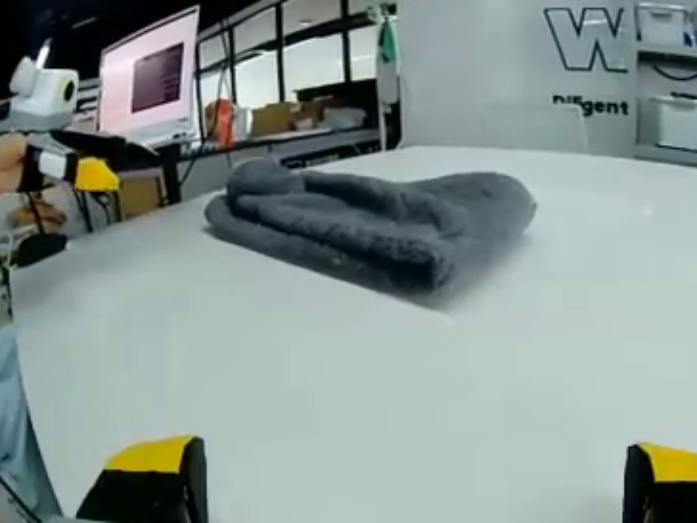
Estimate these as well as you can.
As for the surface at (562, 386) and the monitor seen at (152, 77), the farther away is the monitor seen at (152, 77).
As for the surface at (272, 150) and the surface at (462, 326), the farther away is the surface at (272, 150).
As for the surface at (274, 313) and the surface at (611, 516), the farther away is the surface at (274, 313).
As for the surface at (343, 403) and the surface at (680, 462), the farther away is the surface at (343, 403).
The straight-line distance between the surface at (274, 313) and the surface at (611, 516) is 9.1 inches.
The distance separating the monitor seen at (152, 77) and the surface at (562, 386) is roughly 33.4 inches.
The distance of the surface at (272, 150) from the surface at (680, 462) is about 92.2 inches.
